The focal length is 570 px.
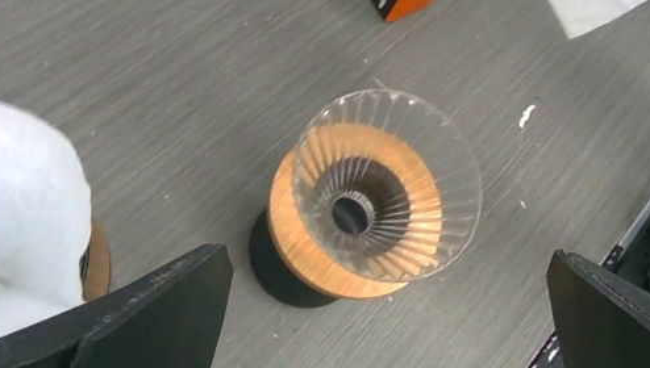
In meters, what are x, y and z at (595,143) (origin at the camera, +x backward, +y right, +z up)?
(-0.552, 0.276, 0.041)

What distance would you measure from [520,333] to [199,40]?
36.7 centimetres

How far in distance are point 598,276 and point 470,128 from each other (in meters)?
0.424

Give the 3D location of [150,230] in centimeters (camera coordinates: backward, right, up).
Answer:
(-43.1, -12.5, -3.4)

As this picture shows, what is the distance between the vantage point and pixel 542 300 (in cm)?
48.8

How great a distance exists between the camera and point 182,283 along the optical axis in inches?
4.75

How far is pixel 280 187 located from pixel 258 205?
0.484ft

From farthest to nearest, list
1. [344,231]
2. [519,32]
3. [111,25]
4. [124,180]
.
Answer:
[519,32]
[111,25]
[124,180]
[344,231]

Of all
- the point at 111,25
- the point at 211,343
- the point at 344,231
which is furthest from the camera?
the point at 111,25

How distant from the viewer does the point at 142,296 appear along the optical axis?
0.108 meters

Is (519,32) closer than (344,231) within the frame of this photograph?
No

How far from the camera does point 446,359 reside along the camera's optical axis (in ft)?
1.489

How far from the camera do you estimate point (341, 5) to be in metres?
0.525

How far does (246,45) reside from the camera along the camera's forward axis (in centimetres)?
49.1

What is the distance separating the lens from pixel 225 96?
47.4 centimetres

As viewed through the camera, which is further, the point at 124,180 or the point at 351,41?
the point at 351,41

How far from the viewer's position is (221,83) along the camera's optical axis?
477 millimetres

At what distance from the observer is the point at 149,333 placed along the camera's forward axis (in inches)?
4.14

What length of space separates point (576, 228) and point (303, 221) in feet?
1.078

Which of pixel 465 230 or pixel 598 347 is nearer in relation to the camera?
pixel 598 347

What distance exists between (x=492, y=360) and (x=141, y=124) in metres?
0.339

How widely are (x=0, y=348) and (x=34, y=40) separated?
0.424m

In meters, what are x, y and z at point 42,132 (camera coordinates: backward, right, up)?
(-0.221, -0.102, 0.019)
